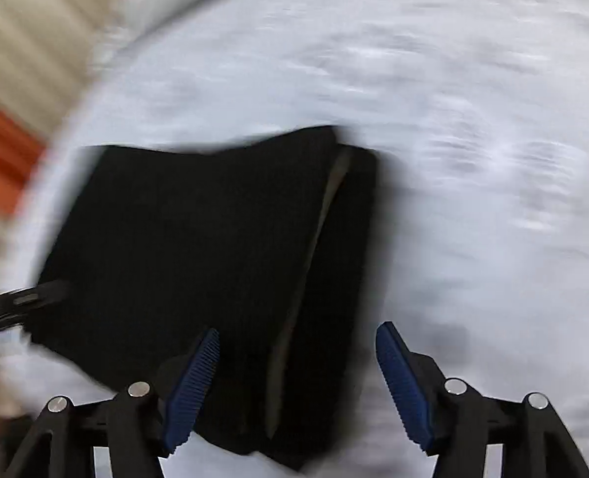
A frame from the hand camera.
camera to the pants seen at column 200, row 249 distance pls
18.3 cm

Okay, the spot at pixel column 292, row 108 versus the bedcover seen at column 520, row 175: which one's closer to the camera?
The bedcover seen at column 520, row 175

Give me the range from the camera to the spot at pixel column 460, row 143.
18.0 cm

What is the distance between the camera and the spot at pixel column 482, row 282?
14.1 cm

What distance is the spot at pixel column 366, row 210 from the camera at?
17.5 cm

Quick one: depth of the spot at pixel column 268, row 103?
28.2 cm

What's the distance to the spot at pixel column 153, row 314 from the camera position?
17.6 cm

